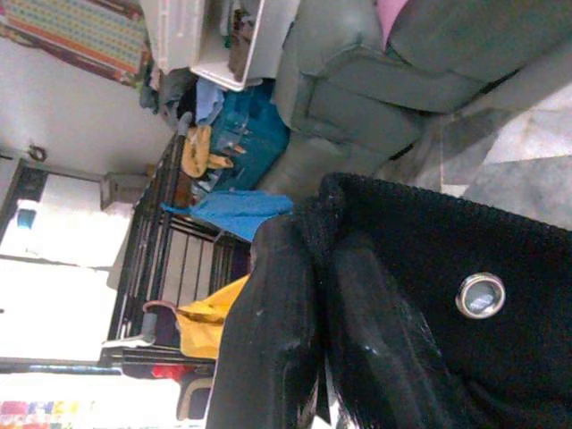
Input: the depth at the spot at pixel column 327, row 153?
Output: Looks like 46 inches.
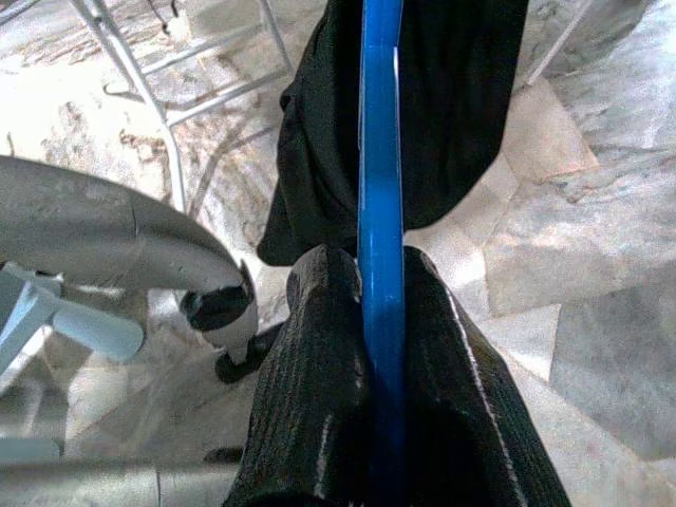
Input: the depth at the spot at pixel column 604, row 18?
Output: Looks like 46 inches.
